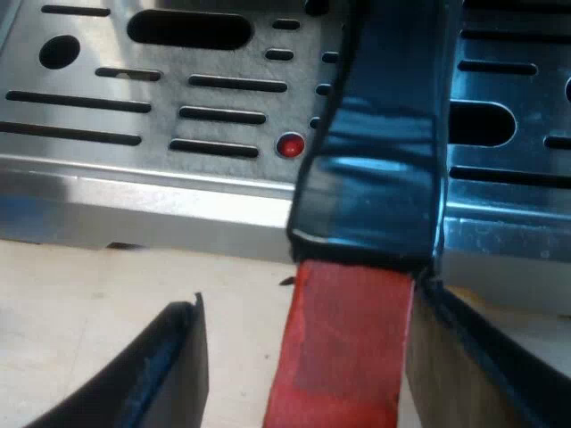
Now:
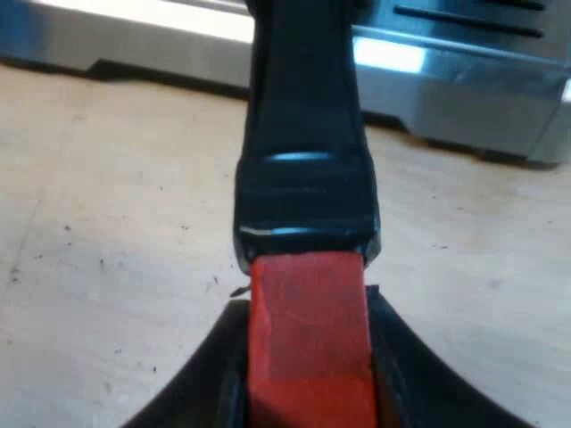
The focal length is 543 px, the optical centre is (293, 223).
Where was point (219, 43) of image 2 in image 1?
[244, 229]
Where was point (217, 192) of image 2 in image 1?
[257, 380]
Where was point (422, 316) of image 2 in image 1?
out of view
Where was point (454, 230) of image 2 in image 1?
hidden
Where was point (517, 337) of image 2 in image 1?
out of view
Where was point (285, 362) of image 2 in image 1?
moved
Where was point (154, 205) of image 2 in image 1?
hidden
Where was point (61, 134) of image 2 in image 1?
[79, 319]
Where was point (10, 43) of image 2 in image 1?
[13, 232]
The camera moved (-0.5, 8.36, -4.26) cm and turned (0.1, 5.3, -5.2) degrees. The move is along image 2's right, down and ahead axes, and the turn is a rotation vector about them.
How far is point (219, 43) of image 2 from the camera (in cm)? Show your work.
Same point in image 1: (244, 229)
Lens distortion: small
Without the rotation = (244, 229) rotated by (-0.1, -5.3, 5.2) degrees = (192, 223)
Shift in y = 223 - 43 = 180 px
Pixels from centre = 223 - 223 = 0 px
Depth = (focal length · move down - pixels from centre · move ahead) / shift = (543 · 8.36 - 0 · (-4.26)) / 180 = (4539.48 - 0) / 180 = 4539.48 / 180 = 25.2 cm
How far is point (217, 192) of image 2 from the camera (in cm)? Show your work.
Same point in image 1: (257, 380)
Lens distortion: small
Without the rotation = (257, 380) rotated by (-0.1, -5.3, 5.2) degrees = (192, 377)
Shift in y = 377 - 192 = 185 px
Pixels from centre = 377 - 223 = 154 px
Depth = (focal length · move down - pixels from centre · move ahead) / shift = (543 · 8.36 - 154 · (-4.26)) / 185 = (4539.48 - (-656.04)) / 185 = 5195.52 / 185 = 28.1 cm
